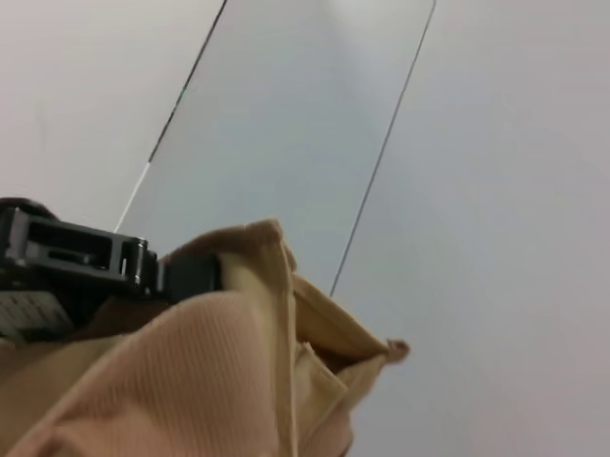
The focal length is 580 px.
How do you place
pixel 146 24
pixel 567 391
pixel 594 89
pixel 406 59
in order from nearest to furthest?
pixel 567 391 < pixel 594 89 < pixel 406 59 < pixel 146 24

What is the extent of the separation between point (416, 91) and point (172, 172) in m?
0.388

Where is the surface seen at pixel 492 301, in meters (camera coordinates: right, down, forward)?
(0.180, 0.071, 0.579)

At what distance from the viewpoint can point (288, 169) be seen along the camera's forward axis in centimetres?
76.7

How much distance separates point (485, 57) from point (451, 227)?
221 millimetres

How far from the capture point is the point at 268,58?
2.861 feet

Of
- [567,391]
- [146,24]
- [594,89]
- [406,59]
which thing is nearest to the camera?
[567,391]

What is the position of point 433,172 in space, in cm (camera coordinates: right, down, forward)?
(14.0, -6.6, 66.5)

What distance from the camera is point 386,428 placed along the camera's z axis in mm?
569

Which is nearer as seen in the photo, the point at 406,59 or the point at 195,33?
the point at 406,59

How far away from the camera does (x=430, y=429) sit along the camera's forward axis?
0.552 metres

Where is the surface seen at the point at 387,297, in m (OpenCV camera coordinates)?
(0.082, 0.074, 0.627)

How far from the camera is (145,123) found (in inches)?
35.89

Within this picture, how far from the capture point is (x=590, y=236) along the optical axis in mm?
571

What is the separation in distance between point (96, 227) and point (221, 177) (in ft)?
0.701

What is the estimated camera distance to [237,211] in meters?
0.780

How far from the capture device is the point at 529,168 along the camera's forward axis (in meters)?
0.619

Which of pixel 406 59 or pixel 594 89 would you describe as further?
pixel 406 59

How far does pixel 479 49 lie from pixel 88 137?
1.809ft

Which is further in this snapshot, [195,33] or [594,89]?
[195,33]

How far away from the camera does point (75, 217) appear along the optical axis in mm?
848

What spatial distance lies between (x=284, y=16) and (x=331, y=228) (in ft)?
1.261

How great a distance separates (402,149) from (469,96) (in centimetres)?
9.7
